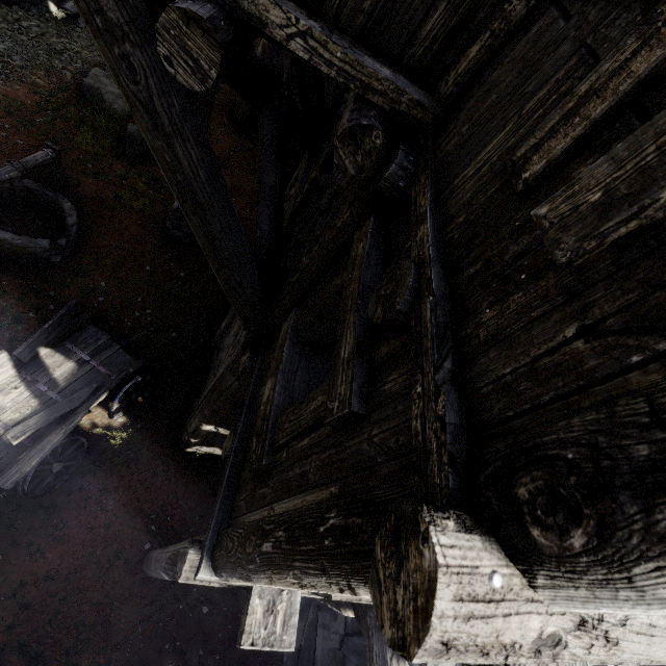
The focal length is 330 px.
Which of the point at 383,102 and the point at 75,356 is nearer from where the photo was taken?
the point at 383,102

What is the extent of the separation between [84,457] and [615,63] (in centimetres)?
902

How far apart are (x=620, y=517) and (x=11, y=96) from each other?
14915 mm

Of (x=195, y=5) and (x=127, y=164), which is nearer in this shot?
(x=195, y=5)

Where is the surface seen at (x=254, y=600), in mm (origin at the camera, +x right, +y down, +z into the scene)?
(-652, 2222, 2762)

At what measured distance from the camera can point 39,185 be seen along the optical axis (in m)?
8.22

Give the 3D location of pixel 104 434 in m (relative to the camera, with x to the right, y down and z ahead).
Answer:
(-4.97, 2.21, 7.24)

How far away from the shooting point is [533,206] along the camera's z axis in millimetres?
1102

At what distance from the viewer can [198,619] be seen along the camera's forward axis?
648 cm

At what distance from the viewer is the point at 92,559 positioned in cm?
626

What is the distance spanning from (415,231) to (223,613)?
8.36 meters

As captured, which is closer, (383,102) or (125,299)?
(383,102)

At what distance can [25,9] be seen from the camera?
10883 millimetres

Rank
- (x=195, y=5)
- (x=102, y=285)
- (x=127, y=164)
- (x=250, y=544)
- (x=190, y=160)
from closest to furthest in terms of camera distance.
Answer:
(x=195, y=5), (x=250, y=544), (x=190, y=160), (x=102, y=285), (x=127, y=164)

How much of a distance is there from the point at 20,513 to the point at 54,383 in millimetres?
2360

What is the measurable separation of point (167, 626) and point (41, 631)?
197cm

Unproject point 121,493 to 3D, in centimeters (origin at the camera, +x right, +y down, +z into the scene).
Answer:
(-439, 334, 691)

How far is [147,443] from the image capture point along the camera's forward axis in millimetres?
7539

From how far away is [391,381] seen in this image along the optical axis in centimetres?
147

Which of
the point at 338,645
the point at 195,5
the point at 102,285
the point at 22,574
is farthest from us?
the point at 102,285

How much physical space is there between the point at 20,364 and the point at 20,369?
0.12m

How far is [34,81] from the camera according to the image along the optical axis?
1001cm

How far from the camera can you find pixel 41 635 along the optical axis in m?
5.54
